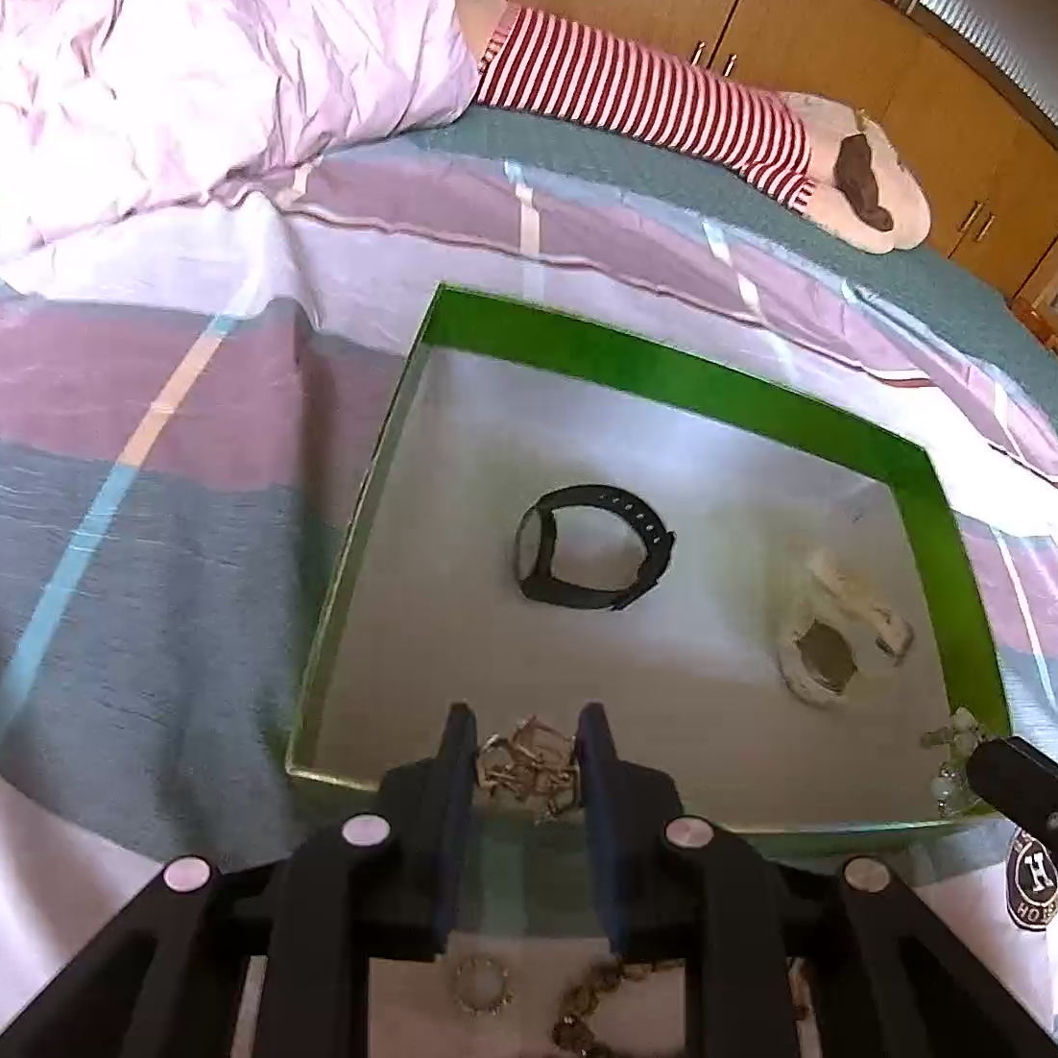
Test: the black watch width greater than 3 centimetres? Yes
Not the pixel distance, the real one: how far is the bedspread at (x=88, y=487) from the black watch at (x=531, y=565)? 20.9 centimetres
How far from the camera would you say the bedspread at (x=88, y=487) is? 21.9 centimetres
